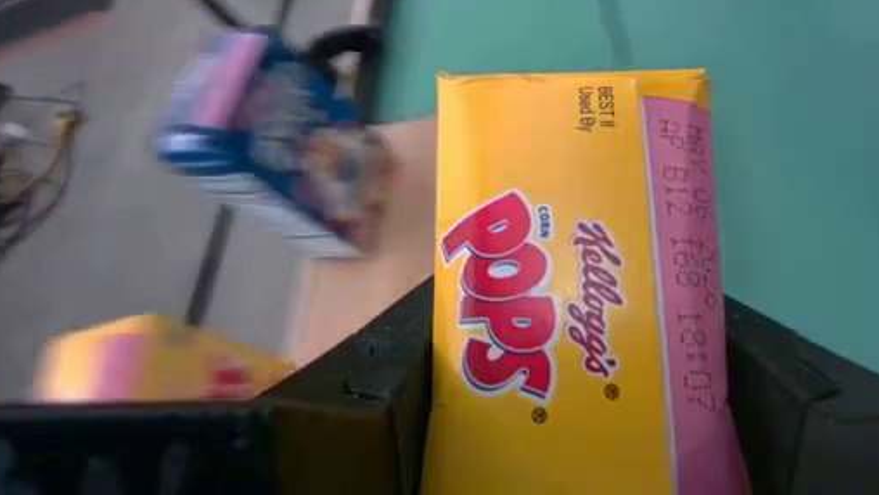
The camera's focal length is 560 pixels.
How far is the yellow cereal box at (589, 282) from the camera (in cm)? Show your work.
Actual size: about 3.7 cm
Endpoints: (435, 282), (720, 282)
Apparent size = 720 - 435 = 285 px
Depth = focal length * actual size / apparent size = 560 * 3.7 / 285 = 7.3 cm
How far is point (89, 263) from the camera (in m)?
1.85
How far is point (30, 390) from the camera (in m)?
1.65
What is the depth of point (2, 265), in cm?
202.0
